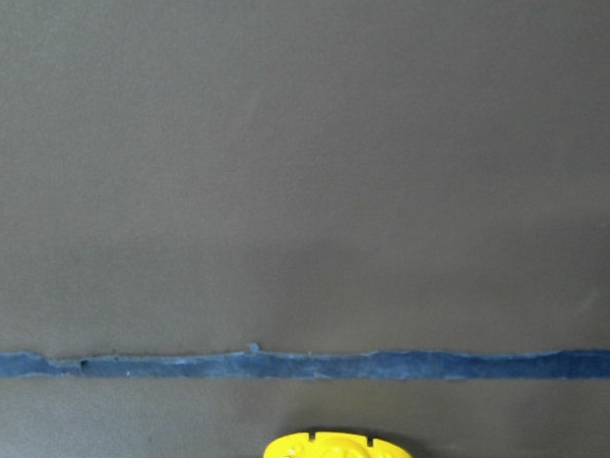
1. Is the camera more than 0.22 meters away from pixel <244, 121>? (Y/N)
N.
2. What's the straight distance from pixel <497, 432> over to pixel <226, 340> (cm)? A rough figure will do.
Roughly 9 centimeters.
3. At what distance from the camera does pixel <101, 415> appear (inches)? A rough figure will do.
Roughly 6 inches.
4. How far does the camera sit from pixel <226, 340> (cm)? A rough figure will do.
Roughly 14 centimeters.
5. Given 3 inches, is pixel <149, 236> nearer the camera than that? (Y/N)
N.
